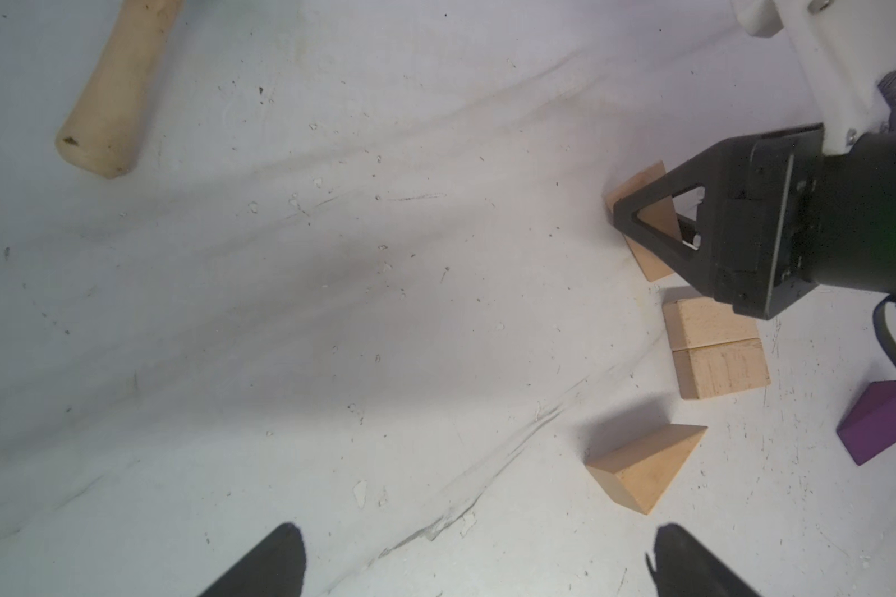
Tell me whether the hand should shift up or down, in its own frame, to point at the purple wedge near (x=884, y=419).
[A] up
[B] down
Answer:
B
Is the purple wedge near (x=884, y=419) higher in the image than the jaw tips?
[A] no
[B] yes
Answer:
B
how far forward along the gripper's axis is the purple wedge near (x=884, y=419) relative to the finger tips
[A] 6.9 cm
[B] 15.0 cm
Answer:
B
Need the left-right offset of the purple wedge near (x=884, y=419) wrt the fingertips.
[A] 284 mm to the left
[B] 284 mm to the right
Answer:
B
